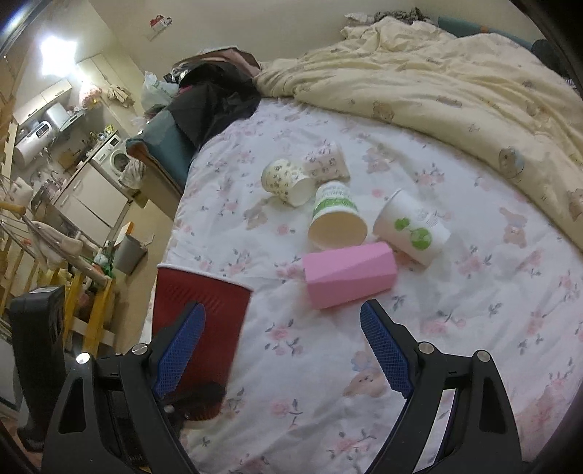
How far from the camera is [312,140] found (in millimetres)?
477

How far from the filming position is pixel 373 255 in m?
0.218

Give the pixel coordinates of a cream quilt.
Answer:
[455,80]

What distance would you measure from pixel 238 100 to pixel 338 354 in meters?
1.105

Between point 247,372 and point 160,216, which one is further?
point 160,216

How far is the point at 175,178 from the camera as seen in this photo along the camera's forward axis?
0.572 m

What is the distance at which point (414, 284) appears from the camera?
0.736ft

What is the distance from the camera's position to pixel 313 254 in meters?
0.237

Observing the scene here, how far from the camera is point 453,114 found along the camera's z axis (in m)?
0.257

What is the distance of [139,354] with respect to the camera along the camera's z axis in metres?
0.065

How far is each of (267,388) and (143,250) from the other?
5.070ft

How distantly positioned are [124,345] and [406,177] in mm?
1563

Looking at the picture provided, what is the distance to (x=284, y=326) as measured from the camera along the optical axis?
265 millimetres

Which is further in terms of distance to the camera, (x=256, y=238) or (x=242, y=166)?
(x=242, y=166)

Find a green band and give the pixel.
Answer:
(335, 202)

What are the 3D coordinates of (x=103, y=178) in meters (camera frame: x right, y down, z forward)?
(-2.098, -0.754, 1.937)

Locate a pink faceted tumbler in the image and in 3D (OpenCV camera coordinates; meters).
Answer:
[349, 275], at (0.067, 0.032, 0.215)

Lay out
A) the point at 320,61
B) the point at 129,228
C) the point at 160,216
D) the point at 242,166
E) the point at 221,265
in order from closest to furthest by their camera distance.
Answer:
the point at 221,265 < the point at 242,166 < the point at 320,61 < the point at 160,216 < the point at 129,228

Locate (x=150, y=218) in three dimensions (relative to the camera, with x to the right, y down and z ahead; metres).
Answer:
(-1.153, -0.211, 1.714)

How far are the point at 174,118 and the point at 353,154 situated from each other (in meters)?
0.553
